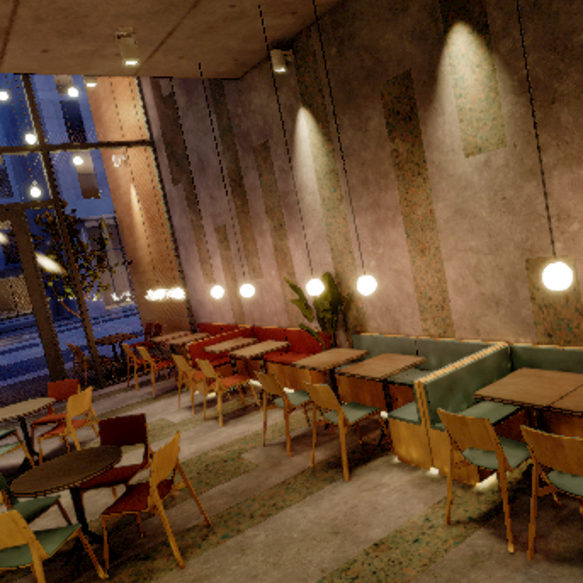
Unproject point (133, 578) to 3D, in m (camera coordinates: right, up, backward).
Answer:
(-1.08, -2.04, -4.10)

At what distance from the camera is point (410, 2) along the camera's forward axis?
5.13 metres

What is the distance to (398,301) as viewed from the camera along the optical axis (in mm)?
6241

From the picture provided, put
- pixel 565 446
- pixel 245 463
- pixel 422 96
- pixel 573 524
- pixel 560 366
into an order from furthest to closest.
pixel 245 463
pixel 422 96
pixel 560 366
pixel 573 524
pixel 565 446

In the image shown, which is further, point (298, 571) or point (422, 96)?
point (422, 96)

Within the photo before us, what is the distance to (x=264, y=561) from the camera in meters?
3.86

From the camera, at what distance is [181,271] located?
1196 cm

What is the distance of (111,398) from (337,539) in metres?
7.08

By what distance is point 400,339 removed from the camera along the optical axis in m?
6.23

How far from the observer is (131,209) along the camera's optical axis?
552 inches

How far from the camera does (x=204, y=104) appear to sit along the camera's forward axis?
9.38 metres

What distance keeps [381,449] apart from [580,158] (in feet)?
10.4

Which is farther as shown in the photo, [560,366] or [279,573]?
[560,366]

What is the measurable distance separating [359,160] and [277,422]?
3.29m

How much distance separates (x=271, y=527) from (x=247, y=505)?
52cm

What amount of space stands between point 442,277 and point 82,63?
4898mm

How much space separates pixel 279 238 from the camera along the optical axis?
826 centimetres

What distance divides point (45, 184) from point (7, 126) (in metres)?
10.4

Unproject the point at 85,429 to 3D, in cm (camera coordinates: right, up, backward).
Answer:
(-289, -199, -845)

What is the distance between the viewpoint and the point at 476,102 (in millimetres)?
4717

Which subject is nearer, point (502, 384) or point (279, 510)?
point (502, 384)

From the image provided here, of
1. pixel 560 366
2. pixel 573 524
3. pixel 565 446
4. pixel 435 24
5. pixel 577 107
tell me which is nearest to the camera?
pixel 565 446

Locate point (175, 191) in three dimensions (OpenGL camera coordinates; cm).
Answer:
(-221, 200, -1132)
